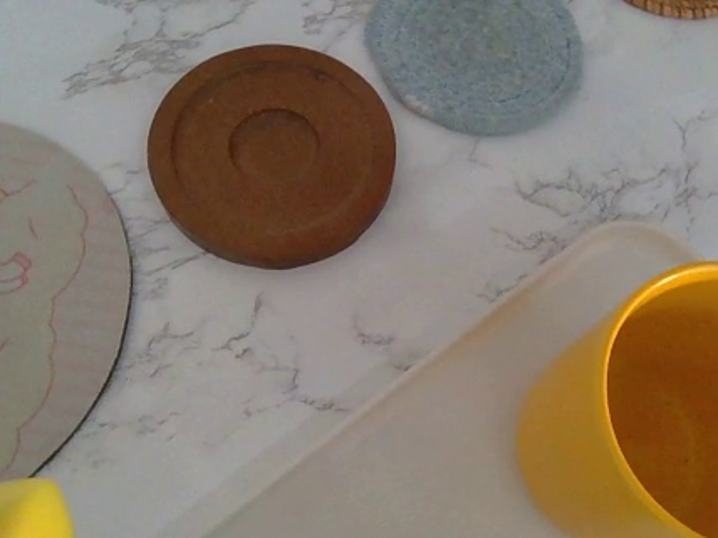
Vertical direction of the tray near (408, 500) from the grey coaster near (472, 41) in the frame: down
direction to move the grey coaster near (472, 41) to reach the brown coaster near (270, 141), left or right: left
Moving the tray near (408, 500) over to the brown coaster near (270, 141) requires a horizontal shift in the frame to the left.
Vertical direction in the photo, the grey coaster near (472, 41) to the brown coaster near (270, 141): down.
